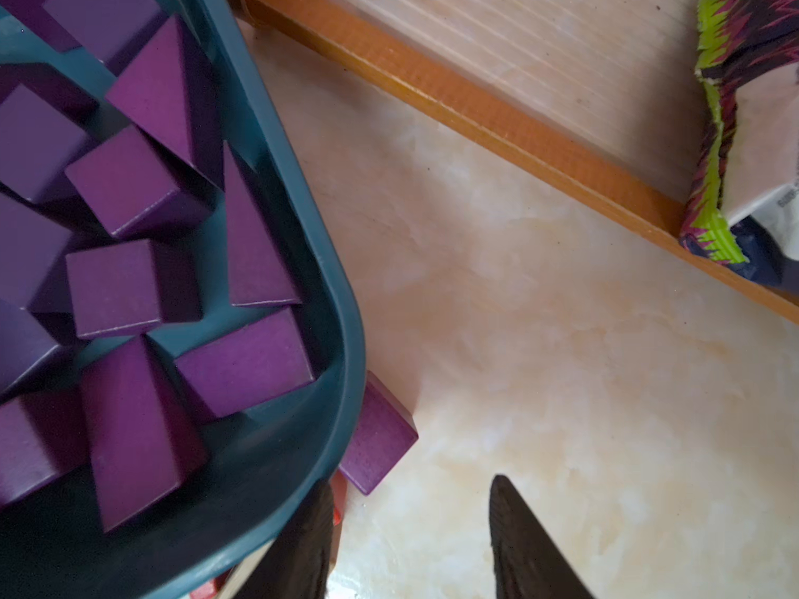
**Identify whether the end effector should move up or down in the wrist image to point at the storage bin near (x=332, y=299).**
For pointing at the storage bin near (x=332, y=299), the required shift in the wrist image is up.

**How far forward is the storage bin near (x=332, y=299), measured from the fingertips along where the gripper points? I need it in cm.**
In the pointing direction, the distance still to close between the jaws and the storage bin near (x=332, y=299) is 2.2 cm.

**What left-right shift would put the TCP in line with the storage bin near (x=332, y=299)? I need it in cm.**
The left/right displacement of the storage bin near (x=332, y=299) relative to the tool tip is 2.1 cm to the left.

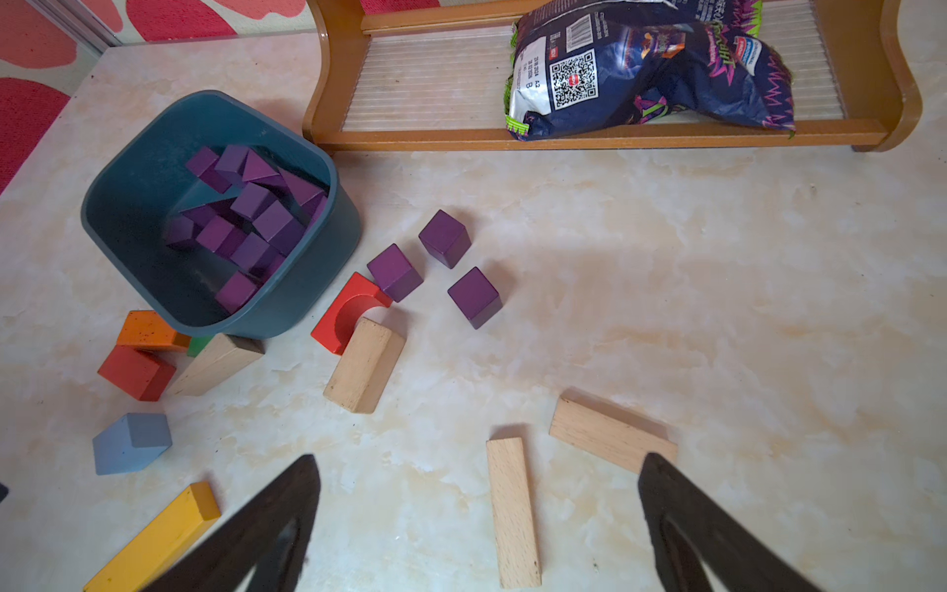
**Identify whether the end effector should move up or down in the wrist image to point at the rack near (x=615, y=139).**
For pointing at the rack near (x=615, y=139), the required shift in the wrist image is up.

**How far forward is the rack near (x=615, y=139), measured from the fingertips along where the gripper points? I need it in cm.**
In the pointing direction, the distance still to close between the jaws and the rack near (x=615, y=139) is 24.0 cm.

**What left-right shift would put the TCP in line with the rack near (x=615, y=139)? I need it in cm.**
The left/right displacement of the rack near (x=615, y=139) relative to the tool tip is 11.5 cm to the right.

